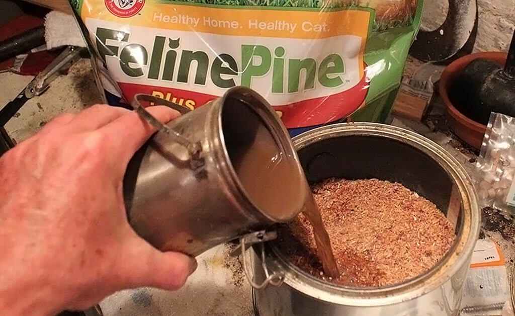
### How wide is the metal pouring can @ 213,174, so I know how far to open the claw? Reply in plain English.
A gripper closing on the metal pouring can @ 213,174 needs an opening of about 4.0in.

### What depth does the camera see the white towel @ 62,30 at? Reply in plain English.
Judging by eye, the white towel @ 62,30 is 40.5in from the camera.

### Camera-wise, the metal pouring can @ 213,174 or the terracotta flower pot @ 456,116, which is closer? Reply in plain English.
In the comparison between the metal pouring can @ 213,174 and the terracotta flower pot @ 456,116, the closer to the camera is the metal pouring can.

